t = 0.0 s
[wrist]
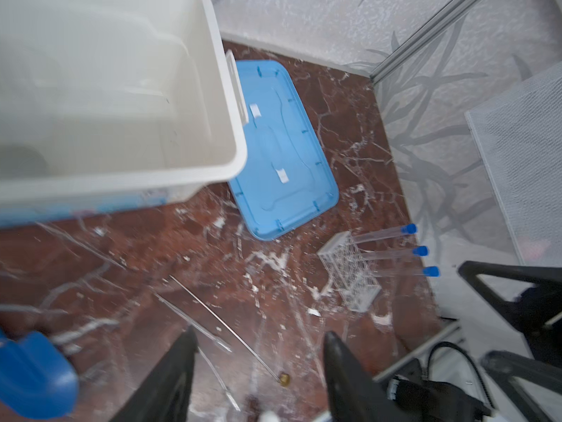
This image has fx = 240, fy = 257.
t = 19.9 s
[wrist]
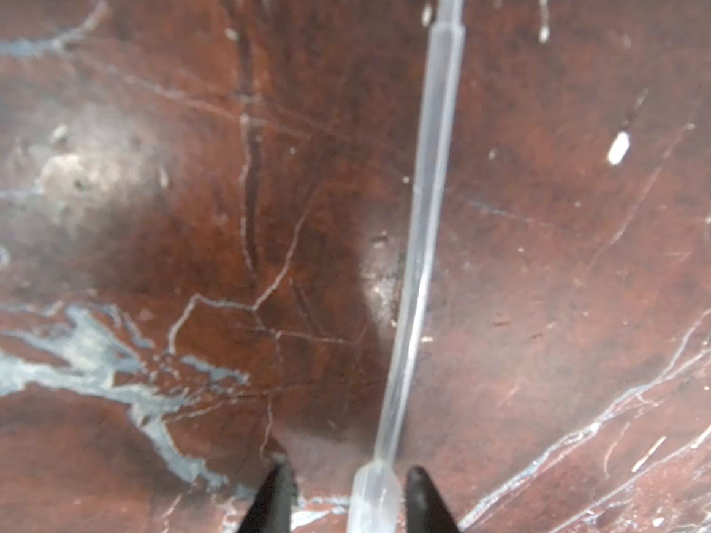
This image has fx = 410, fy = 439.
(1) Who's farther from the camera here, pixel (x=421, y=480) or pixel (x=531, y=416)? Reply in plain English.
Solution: Given pixel (x=421, y=480) and pixel (x=531, y=416), the farther one from the lens is pixel (x=531, y=416).
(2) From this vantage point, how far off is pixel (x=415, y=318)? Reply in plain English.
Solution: Pixel (x=415, y=318) appears at a camera distance of 0.083 m.
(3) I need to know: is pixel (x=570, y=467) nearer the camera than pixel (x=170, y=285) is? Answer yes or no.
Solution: No.
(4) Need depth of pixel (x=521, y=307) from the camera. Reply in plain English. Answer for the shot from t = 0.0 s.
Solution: The estimated depth of pixel (x=521, y=307) from the camera is 0.244 m.
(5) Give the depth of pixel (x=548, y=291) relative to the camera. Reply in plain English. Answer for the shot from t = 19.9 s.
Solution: Pixel (x=548, y=291) appears at a camera distance of 0.088 m.
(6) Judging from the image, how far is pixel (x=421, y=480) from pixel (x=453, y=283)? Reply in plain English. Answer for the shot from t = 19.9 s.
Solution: The vector from pixel (x=421, y=480) to pixel (x=453, y=283) has a length of 0.039 m.
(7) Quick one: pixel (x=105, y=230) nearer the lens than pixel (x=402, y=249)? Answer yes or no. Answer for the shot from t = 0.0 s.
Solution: Yes.
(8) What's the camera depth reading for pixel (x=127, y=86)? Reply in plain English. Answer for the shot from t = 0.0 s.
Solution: Pixel (x=127, y=86) lies at roughly 0.358 m from the camera.
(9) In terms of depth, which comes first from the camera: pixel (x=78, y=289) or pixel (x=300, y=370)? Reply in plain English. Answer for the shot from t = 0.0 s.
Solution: Checking pixel (x=78, y=289) against pixel (x=300, y=370), the one with less depth is pixel (x=78, y=289).
